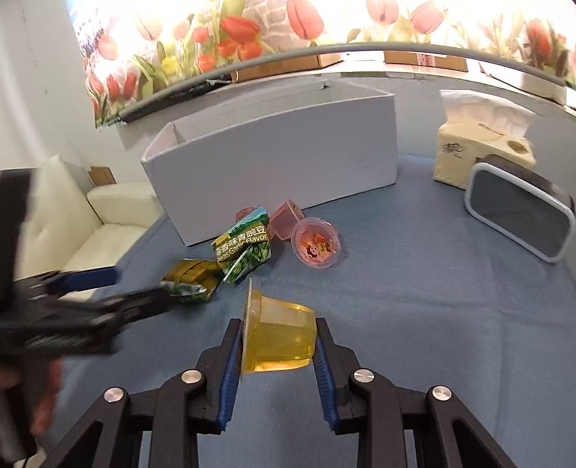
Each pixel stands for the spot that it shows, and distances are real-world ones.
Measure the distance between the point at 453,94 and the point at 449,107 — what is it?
0.066 feet

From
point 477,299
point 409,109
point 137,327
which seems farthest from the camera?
point 409,109

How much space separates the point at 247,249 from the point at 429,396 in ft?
0.66

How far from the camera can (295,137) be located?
0.848 feet

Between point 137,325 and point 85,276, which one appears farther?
point 137,325

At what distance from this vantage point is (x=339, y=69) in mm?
467

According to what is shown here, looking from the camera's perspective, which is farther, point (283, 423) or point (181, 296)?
point (181, 296)

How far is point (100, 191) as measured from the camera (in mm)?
983

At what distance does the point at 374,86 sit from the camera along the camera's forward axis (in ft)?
1.36

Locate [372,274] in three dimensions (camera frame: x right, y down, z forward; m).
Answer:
(0.075, 0.035, 0.221)

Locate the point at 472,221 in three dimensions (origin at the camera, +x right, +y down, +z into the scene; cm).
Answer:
(20.9, -1.9, 24.4)

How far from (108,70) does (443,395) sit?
2.951ft

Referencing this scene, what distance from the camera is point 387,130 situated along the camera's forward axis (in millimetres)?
276

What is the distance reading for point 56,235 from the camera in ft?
2.77

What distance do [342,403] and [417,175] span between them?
34.1 centimetres

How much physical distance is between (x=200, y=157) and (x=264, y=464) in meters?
0.27

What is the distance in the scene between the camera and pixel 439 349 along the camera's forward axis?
0.505 ft

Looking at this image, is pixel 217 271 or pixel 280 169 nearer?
pixel 217 271

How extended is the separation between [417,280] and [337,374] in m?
0.16

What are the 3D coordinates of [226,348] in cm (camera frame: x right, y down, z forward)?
(-2.3, 4.3, 9.0)

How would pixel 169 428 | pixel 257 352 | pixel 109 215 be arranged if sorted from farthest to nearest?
pixel 109 215
pixel 257 352
pixel 169 428

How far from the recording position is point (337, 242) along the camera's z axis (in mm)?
222

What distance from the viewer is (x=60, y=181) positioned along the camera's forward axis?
848 mm
